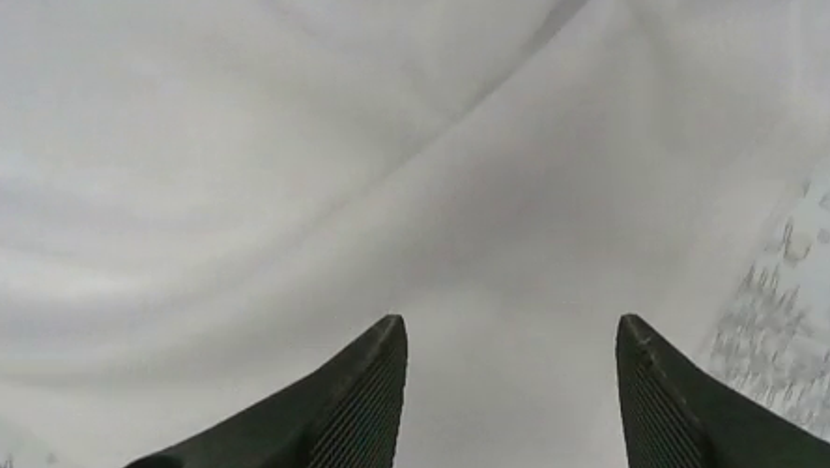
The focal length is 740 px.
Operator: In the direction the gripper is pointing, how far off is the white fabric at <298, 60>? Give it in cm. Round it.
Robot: 11
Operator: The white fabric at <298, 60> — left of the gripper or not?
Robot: yes
